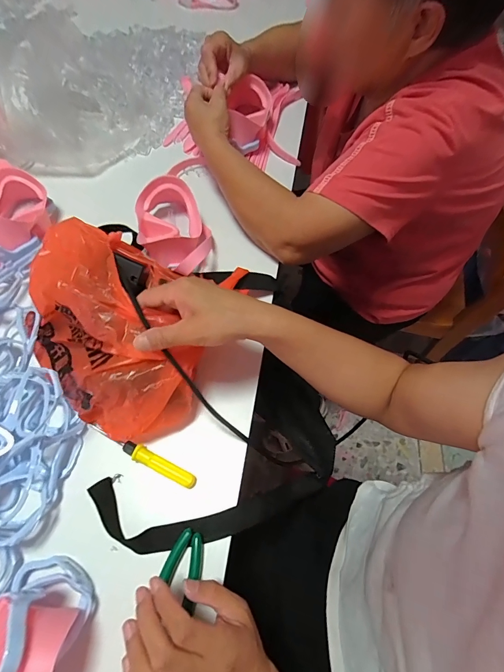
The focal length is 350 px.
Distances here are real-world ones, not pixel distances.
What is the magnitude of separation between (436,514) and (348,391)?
0.434 ft

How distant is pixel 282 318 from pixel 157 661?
0.285 metres

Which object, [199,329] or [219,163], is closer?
[199,329]

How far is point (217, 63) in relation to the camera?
548mm

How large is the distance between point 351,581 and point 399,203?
1.518 feet

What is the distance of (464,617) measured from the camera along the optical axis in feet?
0.717

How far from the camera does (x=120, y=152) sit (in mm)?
635

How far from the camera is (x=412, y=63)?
0.441 meters

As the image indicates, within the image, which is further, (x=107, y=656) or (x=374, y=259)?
(x=374, y=259)

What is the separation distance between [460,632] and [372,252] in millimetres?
589

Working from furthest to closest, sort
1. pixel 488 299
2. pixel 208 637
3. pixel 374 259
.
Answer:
pixel 488 299, pixel 374 259, pixel 208 637

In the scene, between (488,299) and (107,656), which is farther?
(488,299)

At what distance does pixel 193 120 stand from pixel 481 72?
1.259 feet

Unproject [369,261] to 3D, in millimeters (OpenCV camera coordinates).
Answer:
(235, -150, 695)

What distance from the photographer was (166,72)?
71.0cm

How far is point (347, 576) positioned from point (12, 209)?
0.683 meters

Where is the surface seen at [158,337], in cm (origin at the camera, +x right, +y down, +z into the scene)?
(-8.7, 0.1, 32.1)

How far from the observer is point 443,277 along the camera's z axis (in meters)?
0.695

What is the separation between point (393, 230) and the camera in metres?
0.500

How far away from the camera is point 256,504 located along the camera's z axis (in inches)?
14.86

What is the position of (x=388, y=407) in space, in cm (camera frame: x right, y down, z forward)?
(14.6, 7.6, 37.1)

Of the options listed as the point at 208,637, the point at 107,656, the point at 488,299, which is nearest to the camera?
the point at 208,637

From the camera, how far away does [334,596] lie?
14.96 inches
